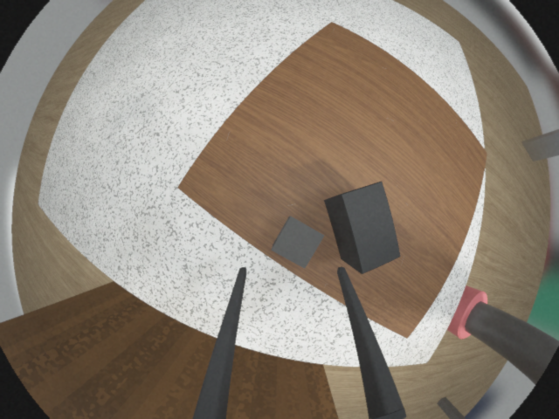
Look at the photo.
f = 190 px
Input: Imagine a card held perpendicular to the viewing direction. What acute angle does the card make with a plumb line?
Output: 88°
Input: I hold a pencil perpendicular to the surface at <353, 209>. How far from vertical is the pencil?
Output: 0°
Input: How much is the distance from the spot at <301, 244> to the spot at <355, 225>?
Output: 49mm
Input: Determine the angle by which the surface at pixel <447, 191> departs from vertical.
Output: 90°
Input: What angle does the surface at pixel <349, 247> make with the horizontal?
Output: 90°
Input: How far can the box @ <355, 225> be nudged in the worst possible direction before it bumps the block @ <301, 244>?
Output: 16mm
